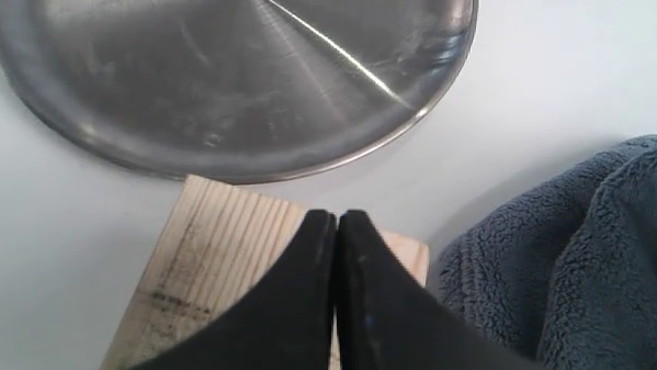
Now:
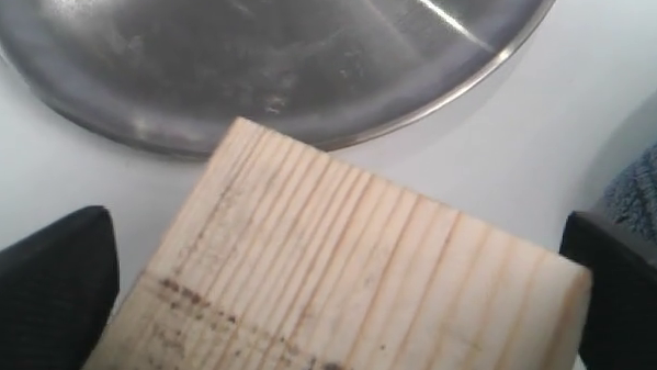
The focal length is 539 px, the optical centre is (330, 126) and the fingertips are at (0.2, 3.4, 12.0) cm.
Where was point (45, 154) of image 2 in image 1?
[17, 149]
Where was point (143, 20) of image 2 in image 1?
[118, 49]
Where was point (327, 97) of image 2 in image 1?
[254, 141]
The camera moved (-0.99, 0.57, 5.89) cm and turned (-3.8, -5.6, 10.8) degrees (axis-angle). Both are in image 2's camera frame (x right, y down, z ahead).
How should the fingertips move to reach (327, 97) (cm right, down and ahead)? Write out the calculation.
Same point in image 1: (254, 141)
Lens distortion: small
Without the rotation = (254, 141) rotated by (3.8, 5.6, -10.8) degrees = (308, 114)
Parallax in x = 308 - 327 = -19 px
Pixels from centre = 308 - 330 = -22 px
Depth = (focal length · move right - pixels from centre · move ahead) / parallax = (539 · (-0.99) - (-22) · 5.89) / (-19) = (-533.61 - (-129.58)) / (-19) = -404.03 / (-19) = 21.3 cm
Right of the camera = (x - centre x) · depth / focal length = (327 - 330) · 21.3 / 539 = -0.1 cm
Down from the camera = (y - centre y) · depth / focal length = (97 - 126) · 21.3 / 539 = -1.1 cm
Offset = (right, down, depth) - fingertips = (-0.1, -1.1, 21.3) - (0.2, 3.4, 12.0) = (-0.3, -4.5, 9.3) cm
Is that point where the fingertips would close? no
